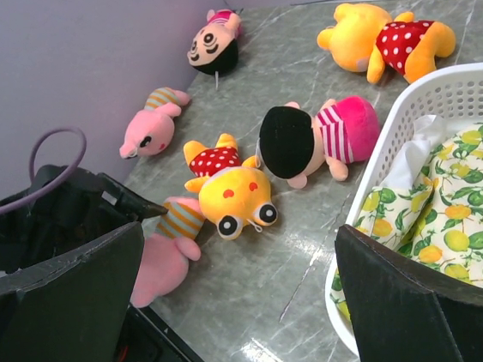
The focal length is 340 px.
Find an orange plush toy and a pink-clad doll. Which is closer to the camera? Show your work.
Orange plush toy: pixel (365, 41), depth ≈ 52.3 cm
Pink-clad doll: pixel (213, 54), depth ≈ 71.2 cm
Depths: 52.3 < 71.2
Closer to the camera: orange plush toy
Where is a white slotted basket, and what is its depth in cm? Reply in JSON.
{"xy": [468, 94], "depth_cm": 40.5}
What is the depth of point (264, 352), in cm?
44.7
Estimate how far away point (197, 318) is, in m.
0.521
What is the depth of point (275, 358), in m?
0.436
